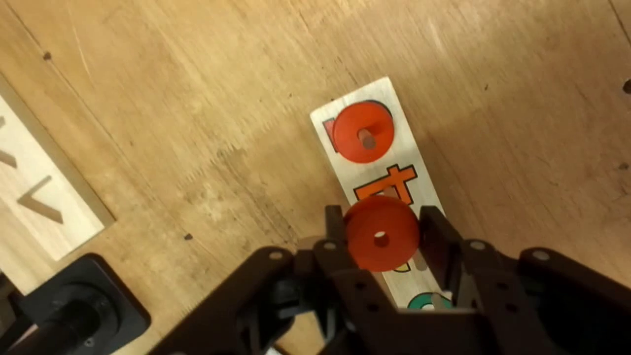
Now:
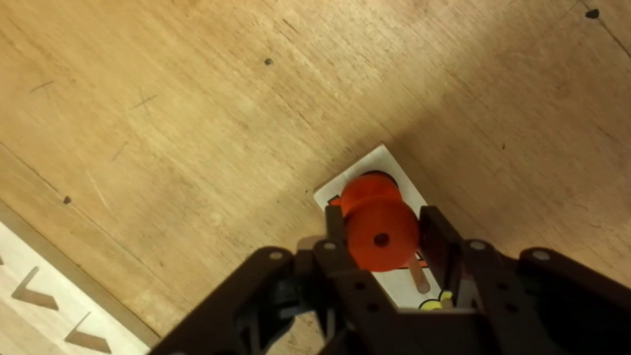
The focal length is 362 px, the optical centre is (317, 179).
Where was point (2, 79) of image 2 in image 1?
out of view
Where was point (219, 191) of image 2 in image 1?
[204, 77]
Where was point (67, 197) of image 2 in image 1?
[47, 53]
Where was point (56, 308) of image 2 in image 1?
[14, 166]
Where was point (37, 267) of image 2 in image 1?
[3, 119]
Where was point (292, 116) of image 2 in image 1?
[291, 14]
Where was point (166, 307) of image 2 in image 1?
[127, 189]
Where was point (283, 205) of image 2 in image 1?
[264, 105]
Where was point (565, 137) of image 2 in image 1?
[544, 90]
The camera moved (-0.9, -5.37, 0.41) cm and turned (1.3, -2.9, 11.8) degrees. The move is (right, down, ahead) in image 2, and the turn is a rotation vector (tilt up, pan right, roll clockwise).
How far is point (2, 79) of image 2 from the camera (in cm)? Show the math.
Match in image 1: out of view, so can't triangulate
Depth ≈ 23.2 cm
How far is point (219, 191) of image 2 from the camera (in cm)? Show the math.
Match in image 1: (204, 77)
Lens distortion: small
Without the rotation = (204, 77) rotated by (-1.3, 2.9, -11.8) degrees = (207, 110)
Shift in y = 110 - 191 = -81 px
Pixels from centre = 110 - 179 = -69 px
Depth = (focal length * move down - pixels from centre * move ahead) / shift = (362 * (-5.37) - (-69) * 0.41) / (-81) = (-1943.94 - (-28.29)) / (-81) = -1915.65 / (-81) = 23.7 cm
